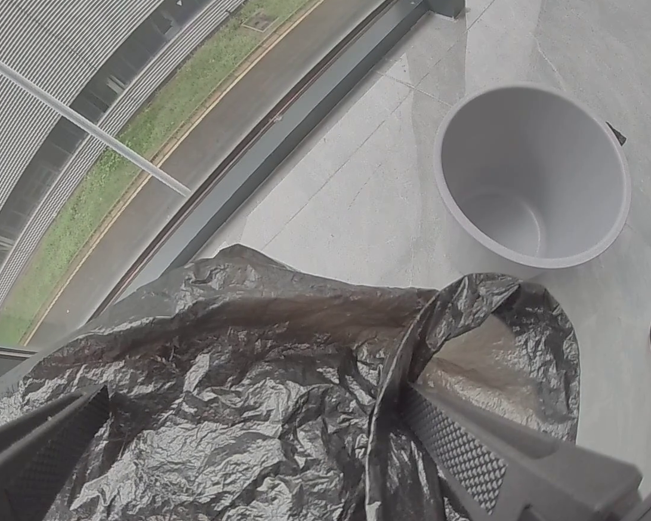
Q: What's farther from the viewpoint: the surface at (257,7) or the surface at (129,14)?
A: The surface at (257,7).
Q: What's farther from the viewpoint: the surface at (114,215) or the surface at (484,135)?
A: The surface at (114,215).
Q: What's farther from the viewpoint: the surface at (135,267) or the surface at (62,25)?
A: The surface at (135,267).
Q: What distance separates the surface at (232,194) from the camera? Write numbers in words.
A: Sixty-four centimetres.
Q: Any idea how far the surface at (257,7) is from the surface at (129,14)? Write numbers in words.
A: Twenty-five centimetres.
